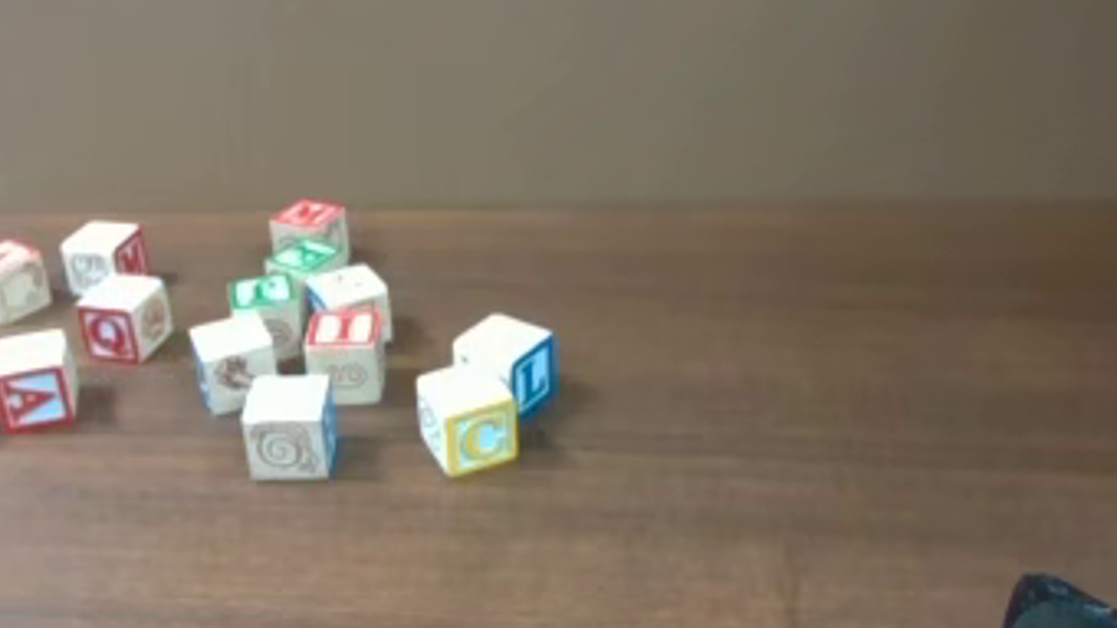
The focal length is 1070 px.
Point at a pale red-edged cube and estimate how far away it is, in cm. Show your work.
Position in the image: (123, 307)
Endpoints: (80, 318), (169, 318)
Size in pixels = 169 − 80 = 89 px
True size ≈ 4.0 cm
Distance from the camera = focal length × true size ÷ size in pixels = 1070 × 4.0 ÷ 89 = 48.1 cm
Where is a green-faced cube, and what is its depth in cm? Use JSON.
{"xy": [264, 297], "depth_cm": 48.5}
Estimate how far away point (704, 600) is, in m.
0.34
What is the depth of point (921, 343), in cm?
47.9
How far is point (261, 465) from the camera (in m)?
0.41
